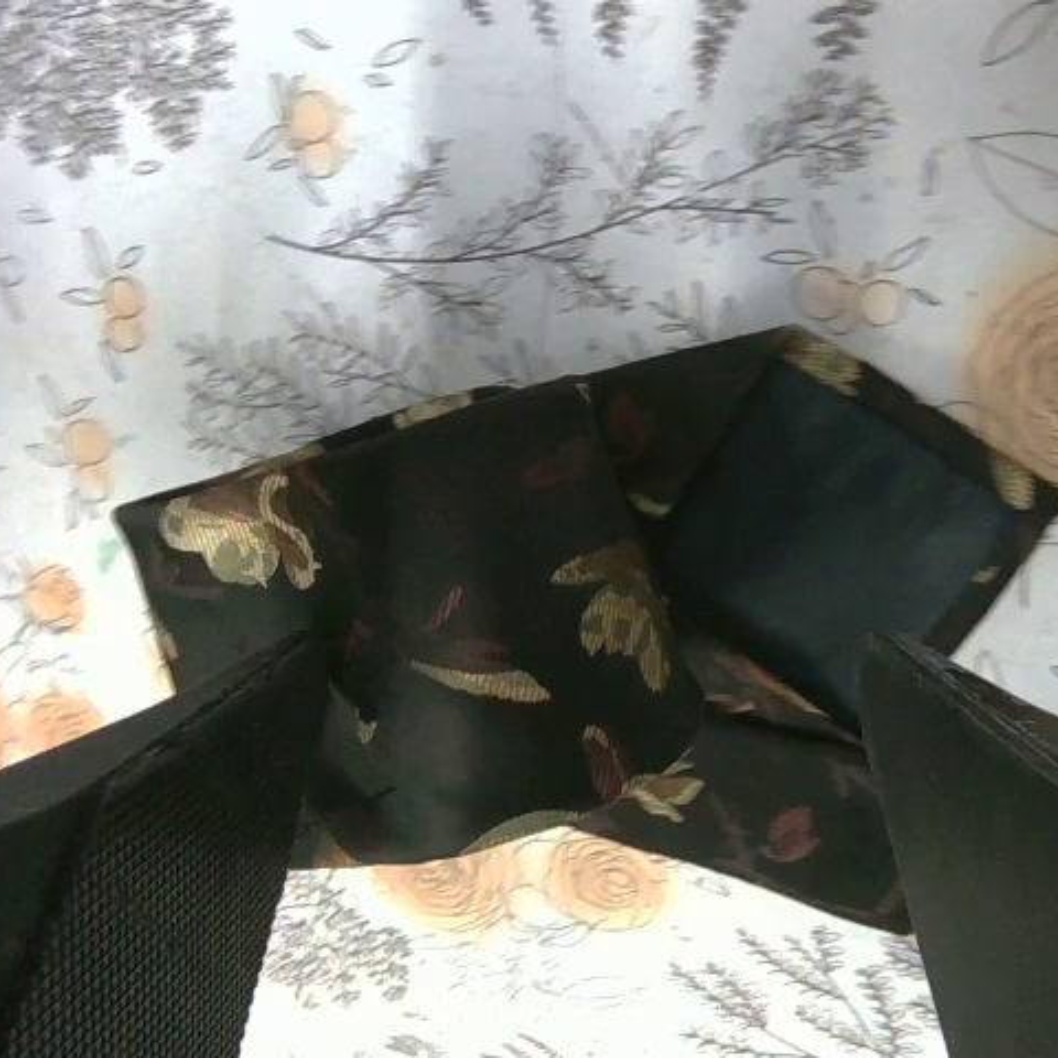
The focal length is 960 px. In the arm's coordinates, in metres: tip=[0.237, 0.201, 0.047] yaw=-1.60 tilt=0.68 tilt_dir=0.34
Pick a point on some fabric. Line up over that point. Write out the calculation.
Fabric: pixel (717, 494)
Spot straight below the gripper: (594, 657)
Error right in the picture ≈ 0.012 m
Error up in the picture ≈ 0.018 m
Picture right, in the arm's axes = (cos(yaw), sin(yaw)) = (cos(-1.60), sin(-1.60)) = (-0.029, -1.000)
Picture up, in the arm's axes = (-sin(yaw), cos(yaw)) = (1.000, -0.029)
Move = error right * picture right + error up * picture up = 0.012 * (-0.029, -1.000) + 0.018 * (1.000, -0.029) = (0.018, -0.013) m
Goal = tip + move = (0.237, 0.201) + (0.018, -0.013) = (0.255, 0.188) m
Distance to move = sqrt(0.018^2 + (-0.013)^2) = 0.022 m
Lined up before the move (within 0.02 m)? 0.022 >= 0.02, so no
